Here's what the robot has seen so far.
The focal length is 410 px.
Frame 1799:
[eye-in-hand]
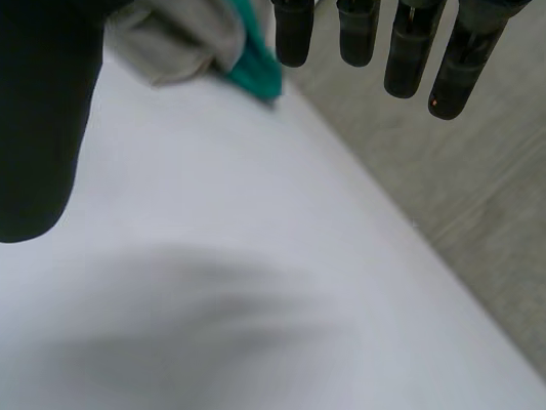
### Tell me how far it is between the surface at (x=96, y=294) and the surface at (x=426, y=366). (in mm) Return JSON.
{"result_mm": 275}

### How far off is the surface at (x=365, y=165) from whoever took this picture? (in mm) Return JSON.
{"result_mm": 768}

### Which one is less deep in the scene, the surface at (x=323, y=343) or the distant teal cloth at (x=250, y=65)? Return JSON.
{"result": "surface at (x=323, y=343)"}

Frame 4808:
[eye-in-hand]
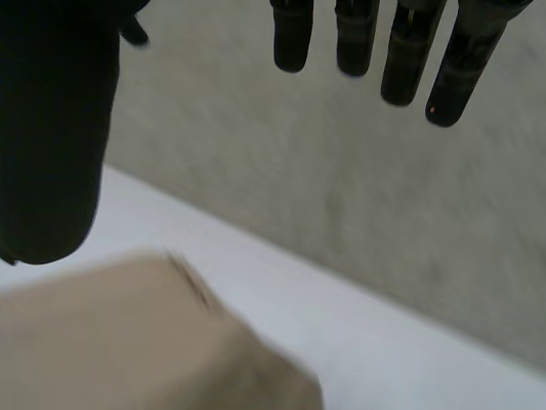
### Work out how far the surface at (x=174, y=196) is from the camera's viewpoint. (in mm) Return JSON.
{"result_mm": 812}

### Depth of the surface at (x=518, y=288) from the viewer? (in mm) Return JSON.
{"result_mm": 548}

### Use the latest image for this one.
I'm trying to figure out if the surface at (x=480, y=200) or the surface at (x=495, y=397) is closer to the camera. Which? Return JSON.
{"result": "surface at (x=495, y=397)"}

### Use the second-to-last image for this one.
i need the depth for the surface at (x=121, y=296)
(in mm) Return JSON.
{"result_mm": 195}

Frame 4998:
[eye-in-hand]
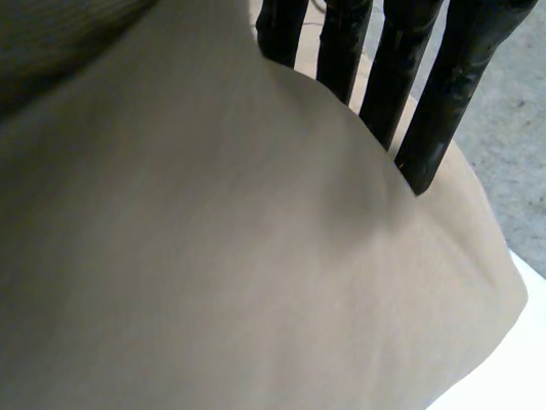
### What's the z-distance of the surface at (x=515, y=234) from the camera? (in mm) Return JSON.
{"result_mm": 542}

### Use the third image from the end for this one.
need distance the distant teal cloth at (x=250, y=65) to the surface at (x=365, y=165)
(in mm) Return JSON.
{"result_mm": 322}

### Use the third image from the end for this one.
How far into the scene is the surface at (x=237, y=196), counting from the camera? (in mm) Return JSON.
{"result_mm": 345}

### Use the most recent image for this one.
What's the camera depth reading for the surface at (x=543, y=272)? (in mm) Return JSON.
{"result_mm": 528}

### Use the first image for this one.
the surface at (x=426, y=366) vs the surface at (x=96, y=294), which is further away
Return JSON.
{"result": "surface at (x=426, y=366)"}

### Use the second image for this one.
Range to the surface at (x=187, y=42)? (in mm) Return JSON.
{"result_mm": 763}

